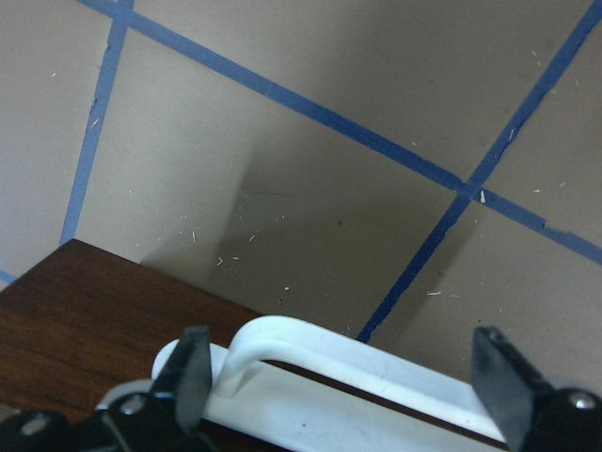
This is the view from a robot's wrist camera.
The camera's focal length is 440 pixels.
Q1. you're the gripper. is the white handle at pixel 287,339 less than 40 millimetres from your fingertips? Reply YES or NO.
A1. YES

